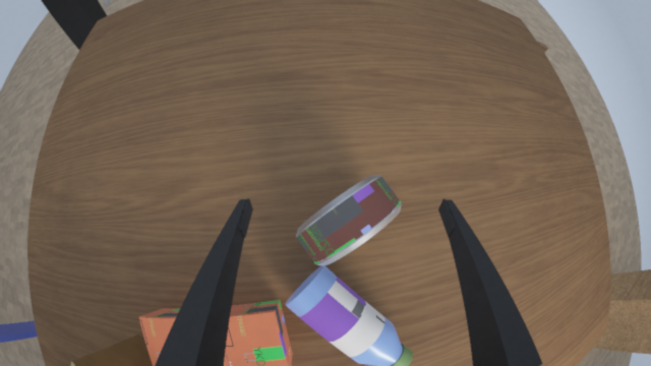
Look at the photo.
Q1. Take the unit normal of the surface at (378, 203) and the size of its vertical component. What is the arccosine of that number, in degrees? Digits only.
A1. 20

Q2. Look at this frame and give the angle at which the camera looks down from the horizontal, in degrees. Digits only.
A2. 73

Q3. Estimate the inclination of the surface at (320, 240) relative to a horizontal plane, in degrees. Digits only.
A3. 46

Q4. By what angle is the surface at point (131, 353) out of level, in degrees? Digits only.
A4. 90

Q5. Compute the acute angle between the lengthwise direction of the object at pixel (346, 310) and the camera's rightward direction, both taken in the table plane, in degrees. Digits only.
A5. 43

